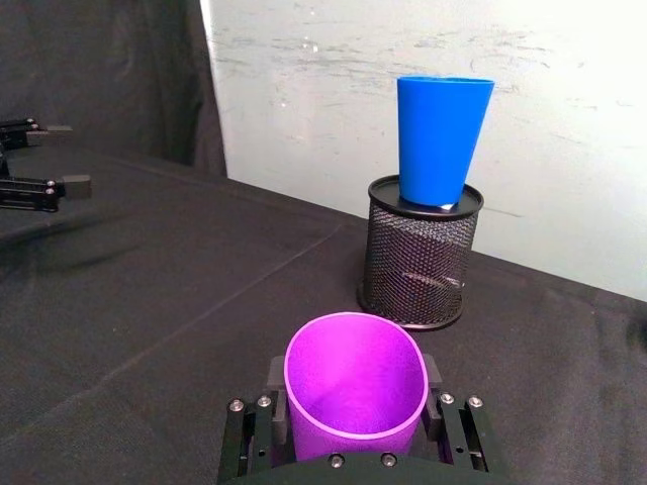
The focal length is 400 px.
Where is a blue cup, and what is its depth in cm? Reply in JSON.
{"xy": [441, 110], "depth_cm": 24.6}
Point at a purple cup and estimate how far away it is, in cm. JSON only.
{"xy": [356, 373], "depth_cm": 17.2}
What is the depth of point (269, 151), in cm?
94.9
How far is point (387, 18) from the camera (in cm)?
66.3
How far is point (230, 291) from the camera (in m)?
0.347
